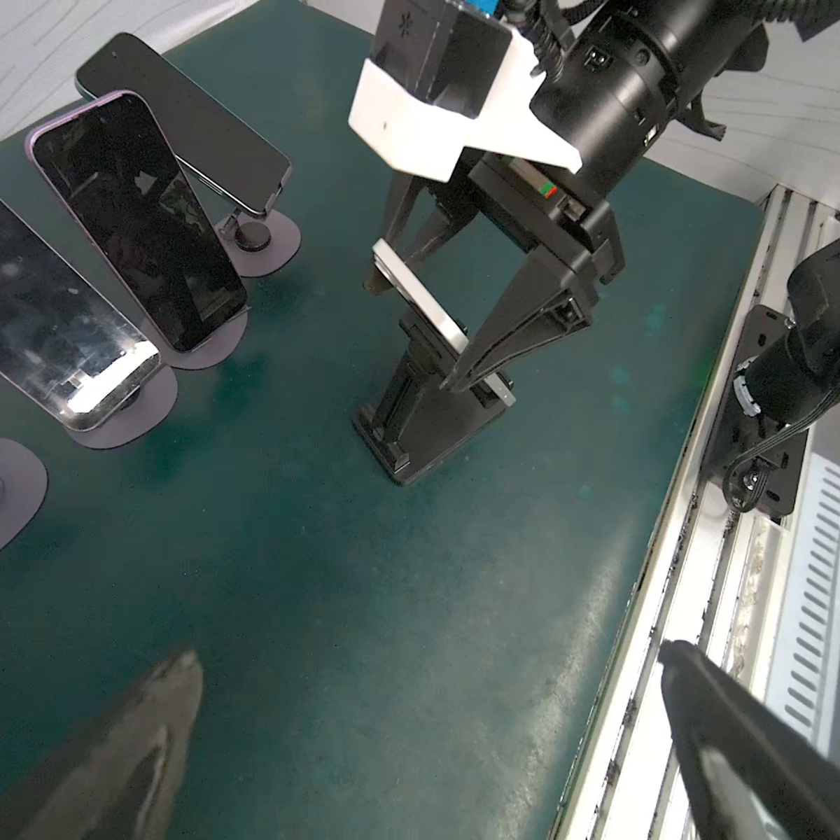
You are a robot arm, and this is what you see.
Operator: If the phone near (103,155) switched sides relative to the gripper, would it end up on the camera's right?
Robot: Yes.
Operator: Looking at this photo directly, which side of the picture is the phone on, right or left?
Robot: Left.
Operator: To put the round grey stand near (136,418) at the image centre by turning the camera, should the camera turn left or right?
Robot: Left.
